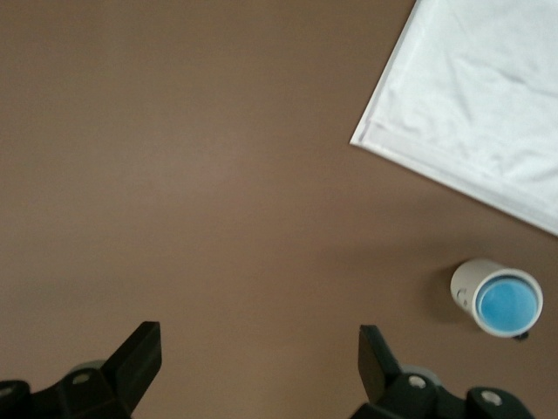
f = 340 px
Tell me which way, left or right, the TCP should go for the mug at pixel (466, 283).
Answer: right
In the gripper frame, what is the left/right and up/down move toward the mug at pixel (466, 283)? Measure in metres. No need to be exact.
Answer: right: 0.29 m / down: 0.07 m
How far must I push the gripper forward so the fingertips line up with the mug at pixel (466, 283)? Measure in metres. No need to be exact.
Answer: ~0.34 m
